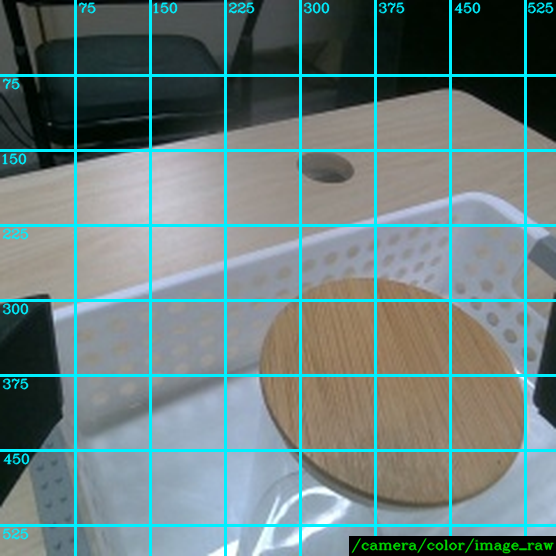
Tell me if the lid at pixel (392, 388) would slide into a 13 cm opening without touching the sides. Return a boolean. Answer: true
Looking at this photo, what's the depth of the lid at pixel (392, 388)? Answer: about 12.6 cm
